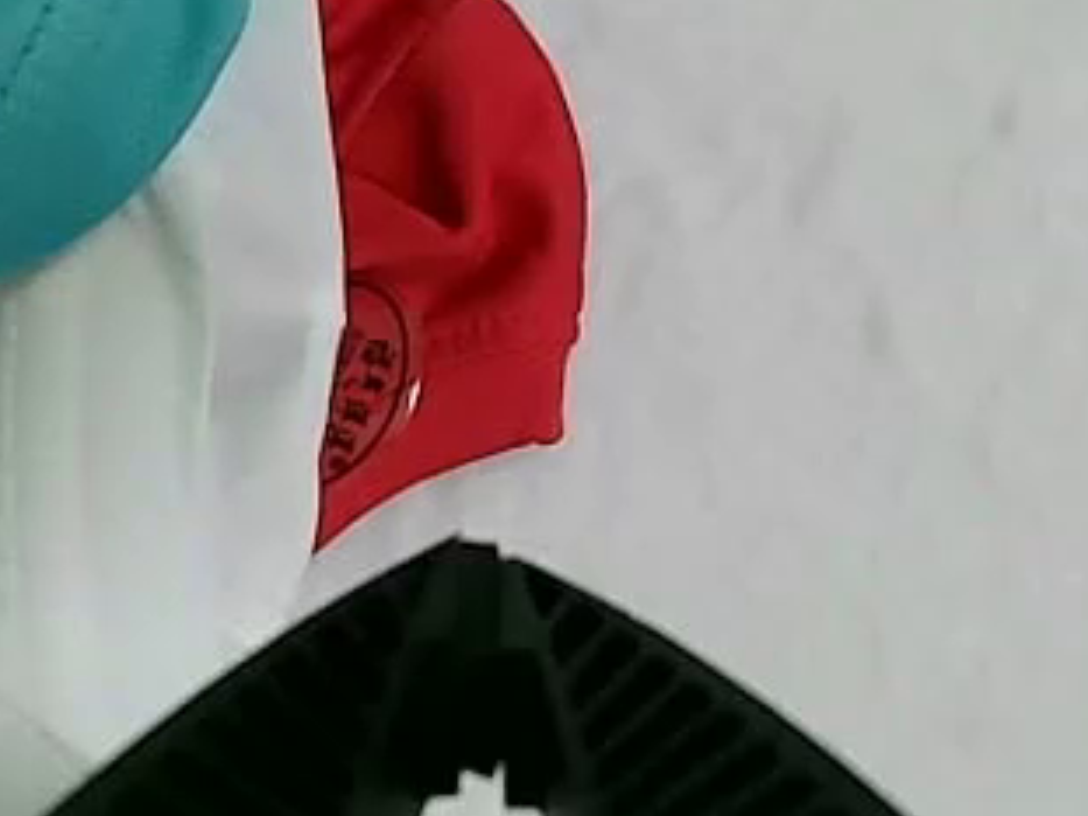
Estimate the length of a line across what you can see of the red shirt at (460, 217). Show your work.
Actual size ≈ 3.6 cm
Edges: (341, 220), (585, 214)
Size in the image = √((585 - 341)² + (220 - 214)²) = 244 px
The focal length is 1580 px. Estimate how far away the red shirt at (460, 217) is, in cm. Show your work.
Depth = focal length · actual size / size in the image = 1580 · 3.6 / 244 = 23.3 cm
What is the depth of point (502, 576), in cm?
12.9
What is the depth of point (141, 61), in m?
0.191
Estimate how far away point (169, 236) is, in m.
0.208
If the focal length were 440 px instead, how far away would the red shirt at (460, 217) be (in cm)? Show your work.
Depth = focal length · actual size / size in the image = 440 · 3.6 / 244 = 6.5 cm
